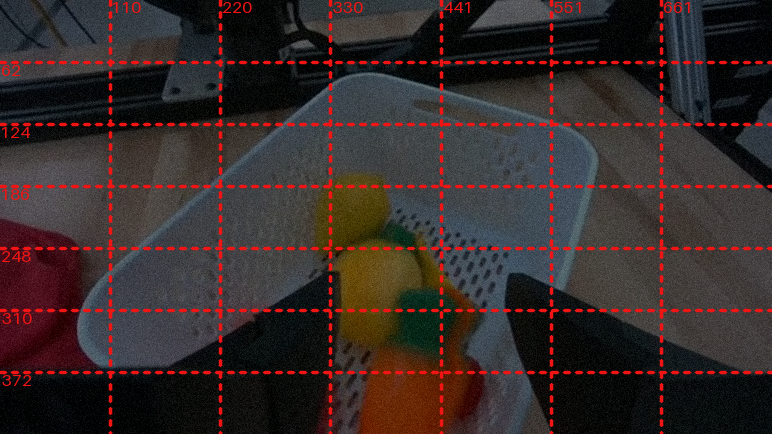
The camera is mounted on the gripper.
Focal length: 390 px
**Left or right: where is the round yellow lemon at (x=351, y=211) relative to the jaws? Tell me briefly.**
Left!

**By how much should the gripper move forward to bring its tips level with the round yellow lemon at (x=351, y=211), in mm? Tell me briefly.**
120 millimetres more.

